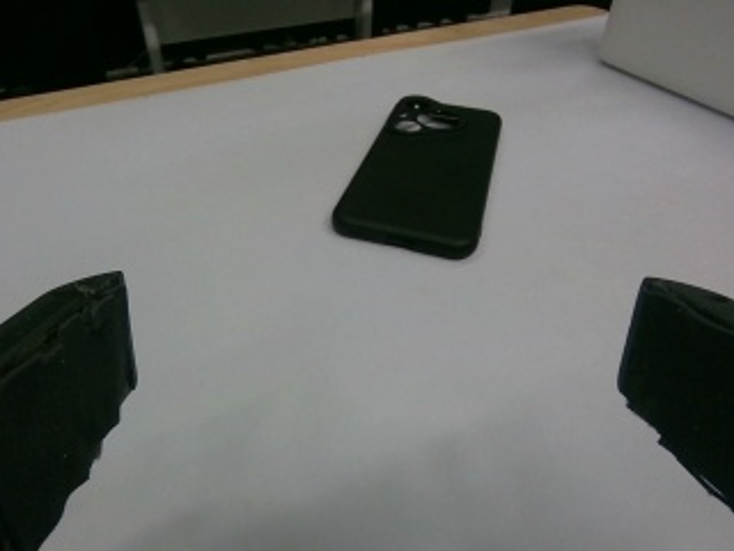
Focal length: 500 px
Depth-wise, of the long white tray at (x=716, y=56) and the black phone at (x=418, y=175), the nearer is the black phone.
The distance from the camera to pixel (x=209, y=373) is 197 mm.
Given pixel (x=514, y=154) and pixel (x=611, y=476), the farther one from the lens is pixel (x=514, y=154).
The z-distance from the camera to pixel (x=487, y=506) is 166 mm.
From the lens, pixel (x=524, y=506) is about 167 mm away.
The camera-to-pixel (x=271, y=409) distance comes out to 186 mm.
